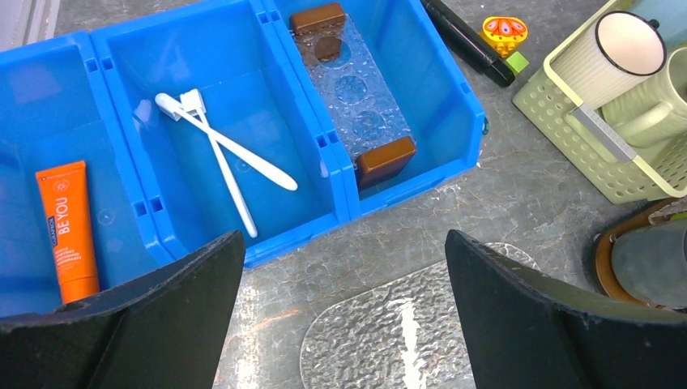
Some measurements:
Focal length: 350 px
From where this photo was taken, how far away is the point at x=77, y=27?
Its depth is about 16.5 inches.
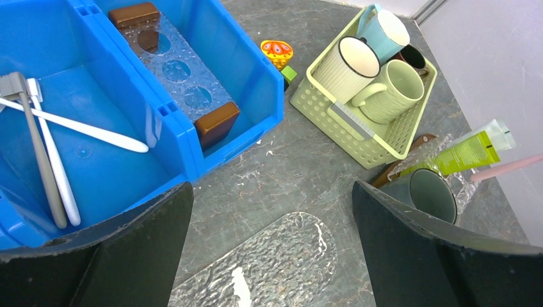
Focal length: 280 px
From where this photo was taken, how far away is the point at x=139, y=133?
Its depth is about 13.9 inches.
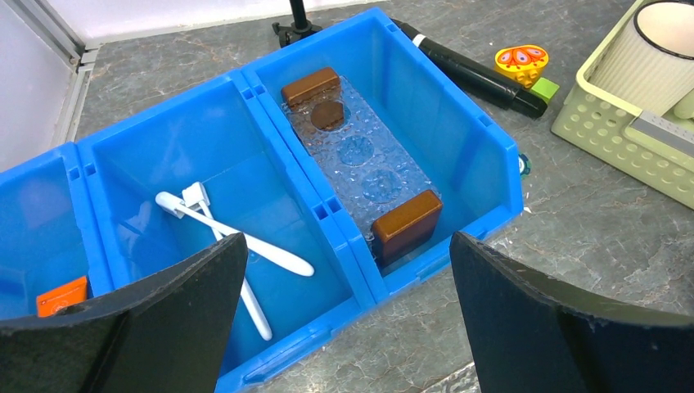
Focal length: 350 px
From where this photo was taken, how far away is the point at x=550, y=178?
Its depth is about 14.9 inches.
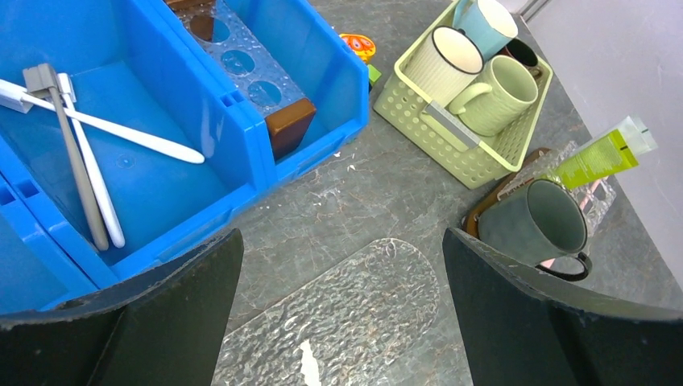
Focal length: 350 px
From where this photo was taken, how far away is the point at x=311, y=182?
Its depth is about 16.3 inches.
